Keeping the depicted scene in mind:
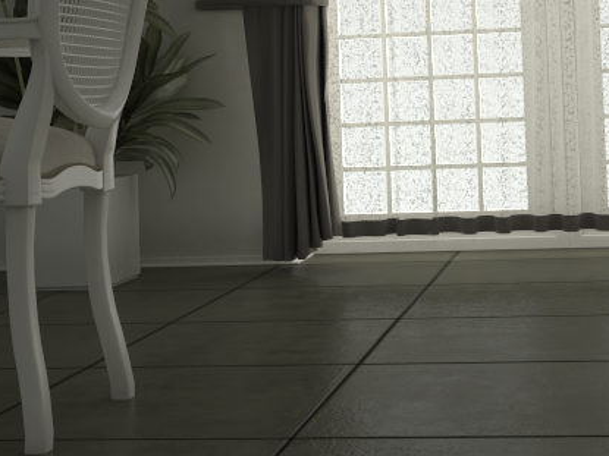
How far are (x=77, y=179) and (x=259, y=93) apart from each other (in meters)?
2.19

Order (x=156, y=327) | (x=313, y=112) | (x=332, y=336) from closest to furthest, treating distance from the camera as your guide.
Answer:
(x=332, y=336) → (x=156, y=327) → (x=313, y=112)

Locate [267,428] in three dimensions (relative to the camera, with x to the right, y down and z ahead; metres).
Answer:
(-0.06, 0.35, 2.37)

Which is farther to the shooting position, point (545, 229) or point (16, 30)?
point (545, 229)

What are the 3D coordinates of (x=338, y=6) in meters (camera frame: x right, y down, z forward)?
(0.12, -0.79, 4.63)

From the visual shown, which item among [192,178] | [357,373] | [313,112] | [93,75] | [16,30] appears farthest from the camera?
[192,178]

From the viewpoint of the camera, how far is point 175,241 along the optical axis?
489 cm

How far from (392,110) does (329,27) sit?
1.24 feet

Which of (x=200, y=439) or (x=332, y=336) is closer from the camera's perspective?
(x=200, y=439)

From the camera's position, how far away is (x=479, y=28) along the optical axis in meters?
4.55

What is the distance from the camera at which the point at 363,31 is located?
4.61 m

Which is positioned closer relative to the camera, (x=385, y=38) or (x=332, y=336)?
(x=332, y=336)

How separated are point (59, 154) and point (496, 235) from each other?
273 cm

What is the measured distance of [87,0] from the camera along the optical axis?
237cm

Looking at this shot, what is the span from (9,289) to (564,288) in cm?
199

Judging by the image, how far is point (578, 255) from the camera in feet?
15.0

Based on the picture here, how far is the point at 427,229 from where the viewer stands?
4.59m

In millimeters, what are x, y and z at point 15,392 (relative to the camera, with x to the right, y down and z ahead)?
(-588, 329, 2811)

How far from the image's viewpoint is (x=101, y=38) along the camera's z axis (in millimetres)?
2463

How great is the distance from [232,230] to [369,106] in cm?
69

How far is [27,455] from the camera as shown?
2293mm

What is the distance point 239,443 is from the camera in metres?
2.28

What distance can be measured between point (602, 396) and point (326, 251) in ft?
8.58
